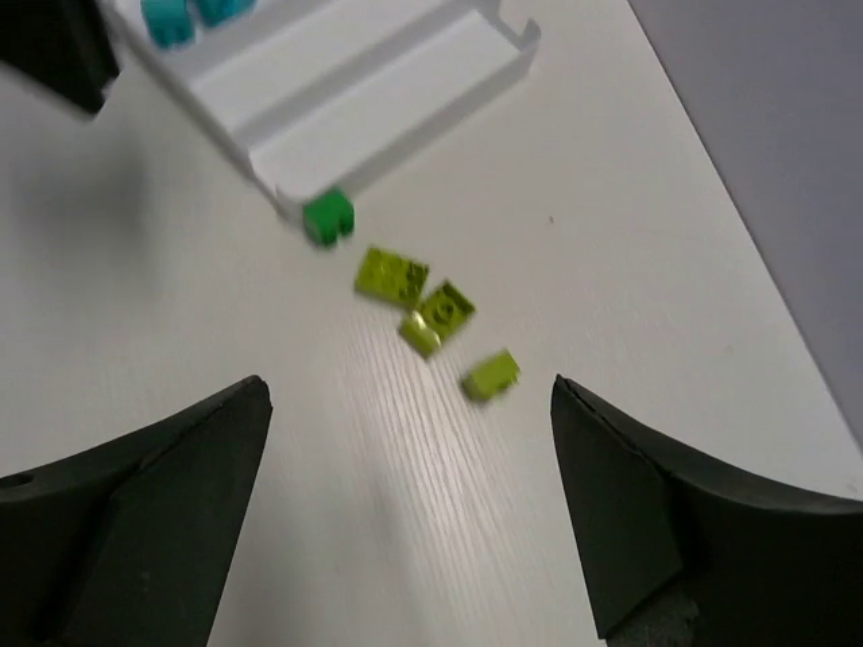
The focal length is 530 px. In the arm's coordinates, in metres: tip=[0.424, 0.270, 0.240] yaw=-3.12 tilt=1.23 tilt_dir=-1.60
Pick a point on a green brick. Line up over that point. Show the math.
Green brick: at (391, 276)
Going straight down, the gripper lands at: (375, 463)
Offset right in the picture: about 0.005 m
Offset up in the picture: about 0.126 m
Picture right, in the arm's axes = (cos(yaw), sin(yaw)) = (cos(-3.12), sin(-3.12)) = (-1.000, -0.022)
Picture up, in the arm's axes = (-sin(yaw), cos(yaw)) = (0.022, -1.000)
Move = offset right * picture right + offset up * picture up = 0.005 * (-1.000, -0.022) + 0.126 * (0.022, -1.000) = (-0.002, -0.126) m
Target = tip + move = (0.424, 0.270) + (-0.002, -0.126) = (0.422, 0.144) m
Distance to move = sqrt((-0.002)^2 + (-0.126)^2) = 0.126 m
Lined up already (within 0.02 m)? 0.126 >= 0.02, so no
